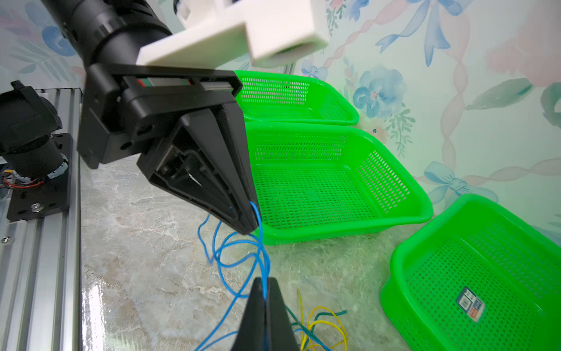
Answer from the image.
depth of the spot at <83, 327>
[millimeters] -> 245 mm
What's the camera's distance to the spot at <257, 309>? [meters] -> 0.072 m
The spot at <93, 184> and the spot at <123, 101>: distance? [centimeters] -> 39.4 cm
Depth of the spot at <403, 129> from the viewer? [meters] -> 0.561 m
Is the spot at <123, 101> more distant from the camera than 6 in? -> No
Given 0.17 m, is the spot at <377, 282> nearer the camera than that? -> No
